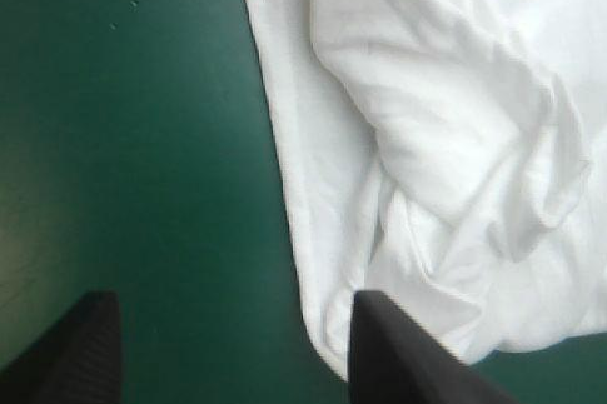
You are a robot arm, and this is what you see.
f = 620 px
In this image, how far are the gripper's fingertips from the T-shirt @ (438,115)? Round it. approx 16 cm
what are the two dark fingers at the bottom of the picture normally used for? they're used for gripping and picking things up.
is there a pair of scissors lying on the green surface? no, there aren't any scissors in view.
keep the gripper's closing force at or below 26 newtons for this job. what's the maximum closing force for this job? 26 newtons
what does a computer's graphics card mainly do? renders images for the display
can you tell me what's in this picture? a crumpled piece of white fabric lies on a dark green surface, with two dark gripper fingers poking in from the bottom edge.
